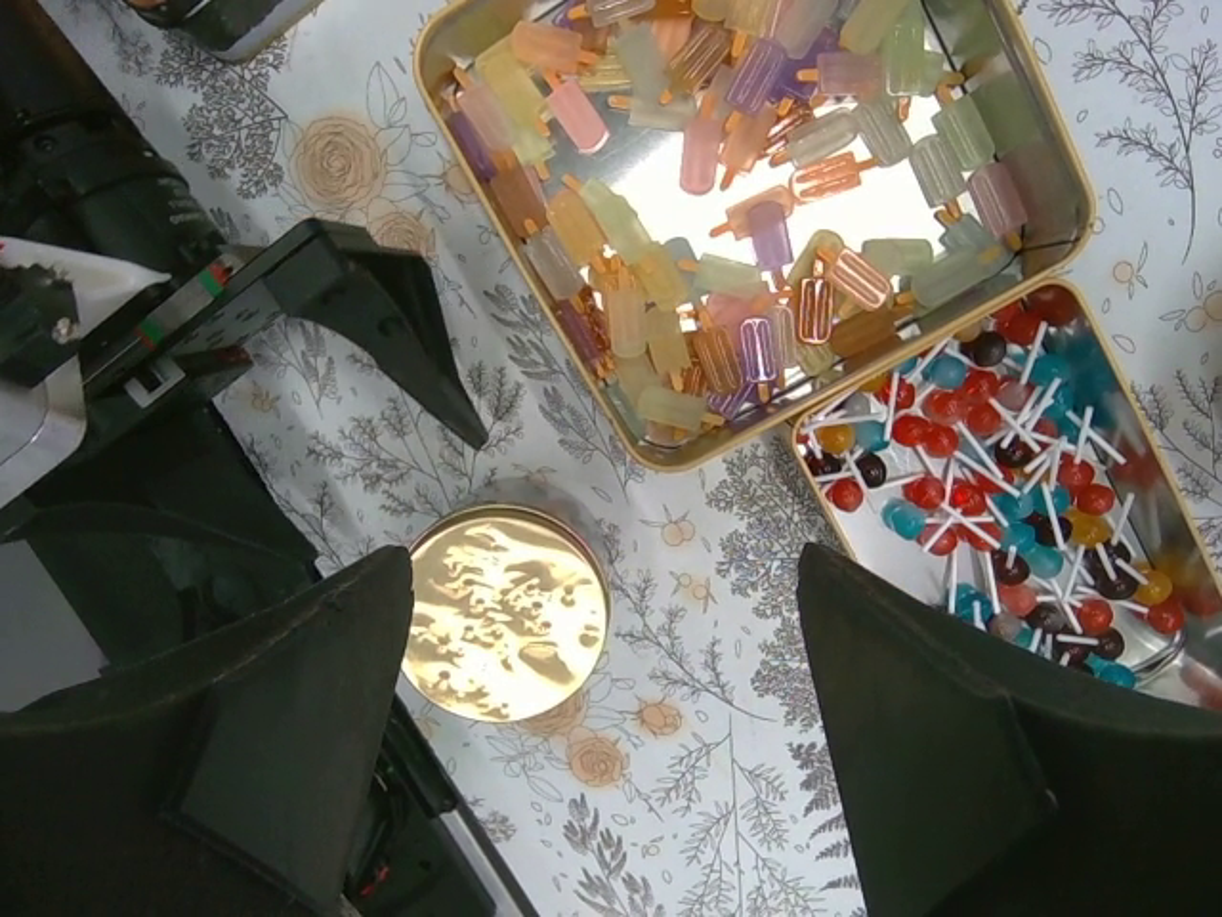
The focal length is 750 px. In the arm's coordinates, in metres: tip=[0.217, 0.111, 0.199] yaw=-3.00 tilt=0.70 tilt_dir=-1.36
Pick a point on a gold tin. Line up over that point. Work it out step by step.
Gold tin: at (1074, 182)
Spot straight below the gripper: (630, 457)
Offset right in the picture ~ 0.155 m
Offset up in the picture ~ 0.099 m
Picture right, in the arm's axes = (cos(yaw), sin(yaw)) = (cos(-3.00), sin(-3.00)) = (-0.990, -0.141)
Picture up, in the arm's axes = (-sin(yaw), cos(yaw)) = (0.141, -0.990)
Move = offset right * picture right + offset up * picture up = 0.155 * (-0.990, -0.141) + 0.099 * (0.141, -0.990) = (-0.139, -0.120) m
Goal = tip + move = (0.217, 0.111) + (-0.139, -0.120) = (0.078, -0.009) m
Distance to move = sqrt((-0.139)**2 + (-0.120)**2) = 0.184 m
Lined up already (within 0.02 m)? 0.184 >= 0.02, so no
